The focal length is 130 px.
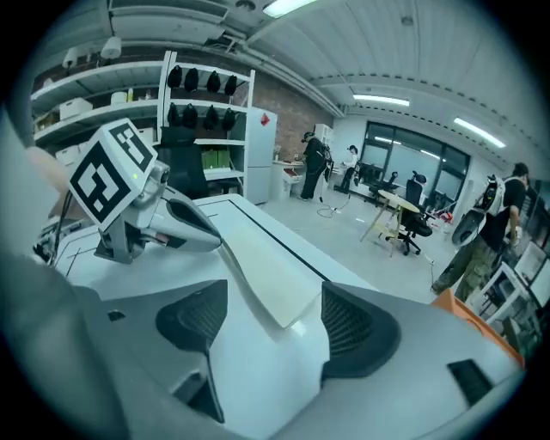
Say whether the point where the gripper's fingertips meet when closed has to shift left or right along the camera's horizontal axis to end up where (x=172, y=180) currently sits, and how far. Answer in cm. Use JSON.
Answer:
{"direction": "left", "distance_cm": 78.8}

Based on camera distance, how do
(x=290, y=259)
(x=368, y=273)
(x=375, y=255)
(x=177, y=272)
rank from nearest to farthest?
(x=177, y=272), (x=290, y=259), (x=368, y=273), (x=375, y=255)

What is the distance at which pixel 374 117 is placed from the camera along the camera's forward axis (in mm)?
2942

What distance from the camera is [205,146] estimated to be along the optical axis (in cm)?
153.7

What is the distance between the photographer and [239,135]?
160.0 cm

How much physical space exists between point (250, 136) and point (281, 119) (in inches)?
57.48

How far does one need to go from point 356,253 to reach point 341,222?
784 mm

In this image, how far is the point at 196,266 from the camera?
17.3 centimetres

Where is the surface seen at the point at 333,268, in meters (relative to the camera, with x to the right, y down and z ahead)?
(0.102, 0.088, 0.203)

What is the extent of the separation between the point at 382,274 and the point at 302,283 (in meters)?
1.656

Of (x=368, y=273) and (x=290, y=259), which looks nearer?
(x=290, y=259)

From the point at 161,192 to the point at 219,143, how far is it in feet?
4.941

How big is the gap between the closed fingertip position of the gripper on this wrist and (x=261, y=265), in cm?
6.3

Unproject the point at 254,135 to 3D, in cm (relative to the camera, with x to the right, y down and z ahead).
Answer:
(-28.0, -116.2, 163.1)

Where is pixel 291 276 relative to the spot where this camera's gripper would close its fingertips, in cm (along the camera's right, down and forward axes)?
(2.9, 2.3, 5.1)

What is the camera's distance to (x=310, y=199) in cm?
288.8

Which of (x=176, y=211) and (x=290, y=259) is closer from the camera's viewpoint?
(x=176, y=211)

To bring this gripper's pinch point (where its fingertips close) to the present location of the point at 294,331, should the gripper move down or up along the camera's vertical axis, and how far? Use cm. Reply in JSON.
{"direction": "down", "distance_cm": 7.2}

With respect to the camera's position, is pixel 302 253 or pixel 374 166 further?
pixel 374 166

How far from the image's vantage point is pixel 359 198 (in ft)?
12.011

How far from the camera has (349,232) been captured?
184.8 cm

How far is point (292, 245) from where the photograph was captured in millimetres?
246

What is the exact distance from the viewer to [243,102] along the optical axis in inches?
53.97

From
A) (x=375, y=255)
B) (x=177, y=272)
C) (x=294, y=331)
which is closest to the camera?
(x=294, y=331)

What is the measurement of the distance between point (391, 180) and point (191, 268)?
4.596m

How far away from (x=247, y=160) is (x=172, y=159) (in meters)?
1.093

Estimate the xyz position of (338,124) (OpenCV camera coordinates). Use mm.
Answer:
(2279, -3365, 3770)
